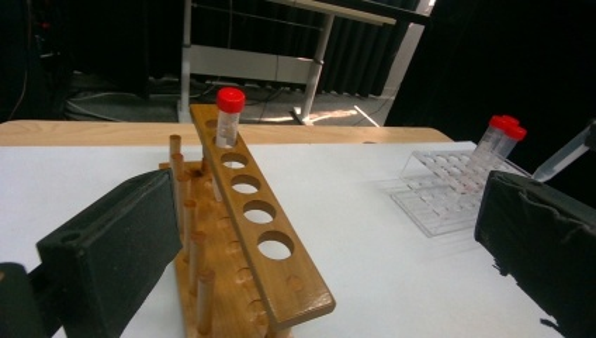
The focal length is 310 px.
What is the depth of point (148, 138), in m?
0.429
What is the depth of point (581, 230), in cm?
6.1
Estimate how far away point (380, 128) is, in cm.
65.6
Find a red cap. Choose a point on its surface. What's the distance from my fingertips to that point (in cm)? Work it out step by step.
Where the fingertips would meet: at (324, 190), depth ≈ 11.4 cm
Red cap: at (231, 95), depth ≈ 23.6 cm
Ahead = object depth − fingertip depth = 23.6 − 11.4 = 12.2 cm
Right of the fingertips ≈ -6.1 cm
Down from the fingertips ≈ -6.5 cm
Straight-line distance = √(ahead² + right² + down²) = √(12.2² + (-6.1)² + (-6.5)²) = 15.1 cm
